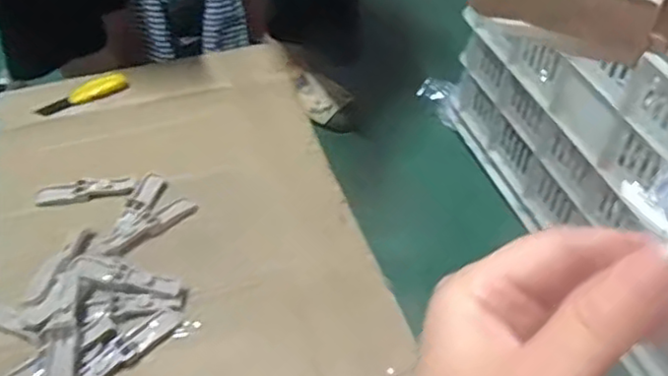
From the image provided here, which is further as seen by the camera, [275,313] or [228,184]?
[228,184]

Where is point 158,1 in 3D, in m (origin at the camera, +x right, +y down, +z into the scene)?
(-0.287, -0.305, 1.087)

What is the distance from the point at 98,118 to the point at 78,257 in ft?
0.734

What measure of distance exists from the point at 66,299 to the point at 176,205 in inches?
5.53

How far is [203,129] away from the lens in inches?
28.92

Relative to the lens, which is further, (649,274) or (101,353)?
(101,353)

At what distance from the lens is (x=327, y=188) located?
2.215 feet

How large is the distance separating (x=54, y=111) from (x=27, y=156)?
69mm

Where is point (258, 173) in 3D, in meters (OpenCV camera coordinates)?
(-0.077, -0.015, 0.679)

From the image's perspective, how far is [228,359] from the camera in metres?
0.541

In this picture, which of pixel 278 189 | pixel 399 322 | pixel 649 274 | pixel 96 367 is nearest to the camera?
pixel 649 274

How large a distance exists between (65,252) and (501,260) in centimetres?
47.4

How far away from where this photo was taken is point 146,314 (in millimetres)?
554

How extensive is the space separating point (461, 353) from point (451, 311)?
0.017 metres

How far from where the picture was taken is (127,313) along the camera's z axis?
0.553 meters

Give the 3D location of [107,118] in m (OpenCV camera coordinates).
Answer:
(-0.255, -0.078, 0.750)

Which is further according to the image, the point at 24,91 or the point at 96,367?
the point at 24,91

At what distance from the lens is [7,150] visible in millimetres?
726

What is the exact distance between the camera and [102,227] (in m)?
0.631

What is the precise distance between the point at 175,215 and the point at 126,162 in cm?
10.8

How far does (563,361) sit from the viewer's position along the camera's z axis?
188 millimetres

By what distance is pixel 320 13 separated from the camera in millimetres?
1098

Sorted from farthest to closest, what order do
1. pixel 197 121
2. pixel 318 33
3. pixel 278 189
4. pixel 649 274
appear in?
pixel 318 33
pixel 197 121
pixel 278 189
pixel 649 274
